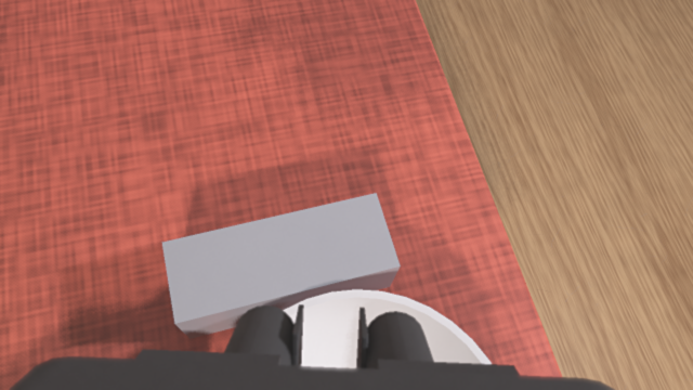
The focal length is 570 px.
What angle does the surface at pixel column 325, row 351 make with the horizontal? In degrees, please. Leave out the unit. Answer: 43
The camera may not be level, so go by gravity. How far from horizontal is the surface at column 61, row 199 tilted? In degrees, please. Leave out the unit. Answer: 0
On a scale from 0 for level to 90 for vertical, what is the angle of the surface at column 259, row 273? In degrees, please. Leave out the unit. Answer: 0
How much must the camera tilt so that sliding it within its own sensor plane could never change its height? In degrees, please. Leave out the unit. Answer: 25
